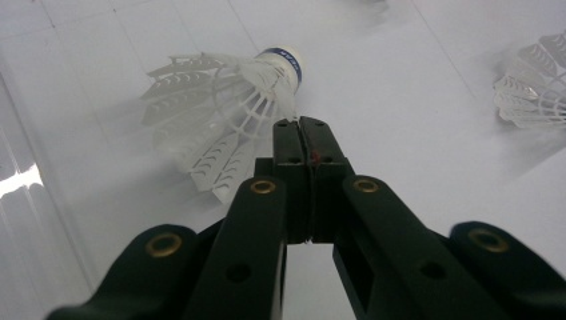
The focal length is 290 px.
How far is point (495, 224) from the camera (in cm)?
17.5
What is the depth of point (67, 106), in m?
0.140
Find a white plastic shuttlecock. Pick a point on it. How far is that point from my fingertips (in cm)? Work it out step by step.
Where the fingertips would meet: pixel (296, 148), depth ≈ 10.8 cm
White plastic shuttlecock: pixel (529, 99), depth ≈ 20.0 cm
Ahead = object depth − fingertip depth = 20.0 − 10.8 = 9.2 cm
Right of the fingertips ≈ 16.6 cm
Down from the fingertips ≈ -3.8 cm
Distance = √(ahead² + right² + down²) = √(9.2² + 16.6² + (-3.8)²) = 19.4 cm
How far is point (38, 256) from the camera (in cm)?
12.3
